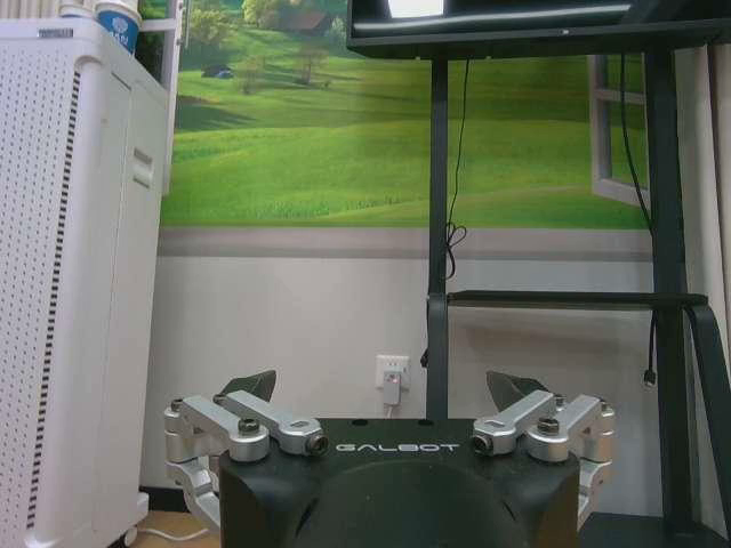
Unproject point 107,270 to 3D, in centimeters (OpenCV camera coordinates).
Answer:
(-48.6, -1.4, 86.0)

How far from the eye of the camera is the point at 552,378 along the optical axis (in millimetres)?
1126

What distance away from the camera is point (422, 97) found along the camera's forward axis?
122.8cm

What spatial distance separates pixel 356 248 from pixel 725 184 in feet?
2.851

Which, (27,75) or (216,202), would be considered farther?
(216,202)

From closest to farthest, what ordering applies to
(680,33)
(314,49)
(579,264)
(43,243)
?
1. (43,243)
2. (680,33)
3. (579,264)
4. (314,49)

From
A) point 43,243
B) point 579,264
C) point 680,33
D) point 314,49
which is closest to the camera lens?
point 43,243

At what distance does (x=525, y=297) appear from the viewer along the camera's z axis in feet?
2.783

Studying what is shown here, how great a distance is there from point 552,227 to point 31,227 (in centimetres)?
114.3

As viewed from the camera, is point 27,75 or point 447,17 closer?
point 27,75

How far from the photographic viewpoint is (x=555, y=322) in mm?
1137

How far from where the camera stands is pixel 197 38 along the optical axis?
131.1 centimetres

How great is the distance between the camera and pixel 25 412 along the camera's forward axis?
2.417 feet

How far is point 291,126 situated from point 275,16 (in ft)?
1.123

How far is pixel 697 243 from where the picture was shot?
100.8 centimetres

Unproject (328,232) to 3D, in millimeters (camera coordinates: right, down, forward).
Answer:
(-83, -122, 1216)

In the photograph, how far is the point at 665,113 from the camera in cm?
101.5

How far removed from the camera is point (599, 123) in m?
1.177

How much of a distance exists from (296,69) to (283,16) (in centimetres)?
17.0

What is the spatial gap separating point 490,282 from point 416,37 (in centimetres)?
61.6

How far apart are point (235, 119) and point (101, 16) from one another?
0.404 metres

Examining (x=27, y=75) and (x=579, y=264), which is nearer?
(x=27, y=75)

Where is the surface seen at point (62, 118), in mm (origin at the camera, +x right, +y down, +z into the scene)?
(-526, -282, 786)
